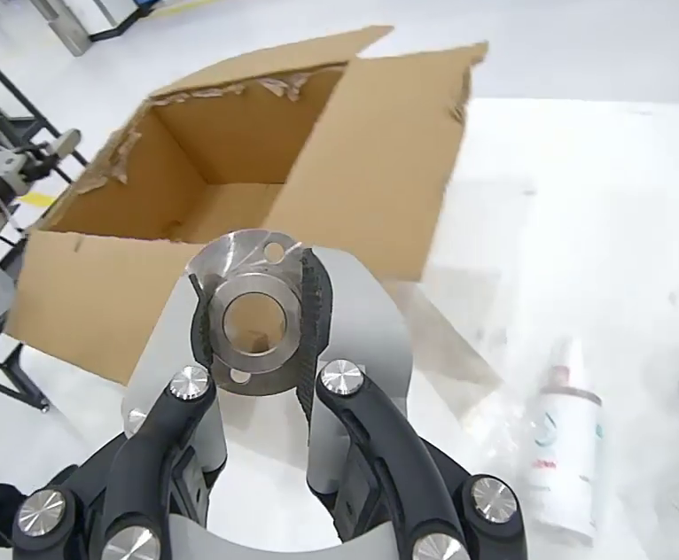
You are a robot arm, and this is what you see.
Q: Which object, pixel (33, 0) or pixel (3, 264), has more distance to the camera?
A: Pixel (33, 0)
Q: Which object, pixel (513, 126) or pixel (597, 7), has more distance to the camera?
A: Pixel (597, 7)
Q: Which object, pixel (393, 288) or pixel (659, 436), has more distance to the camera?
A: Pixel (393, 288)
Q: What depth would a depth sensor at the camera report for pixel (299, 538)?
A: About 33.2 centimetres
Q: Could you work out the distance between pixel (513, 126) and pixel (33, 0)?
A: About 541.0 centimetres
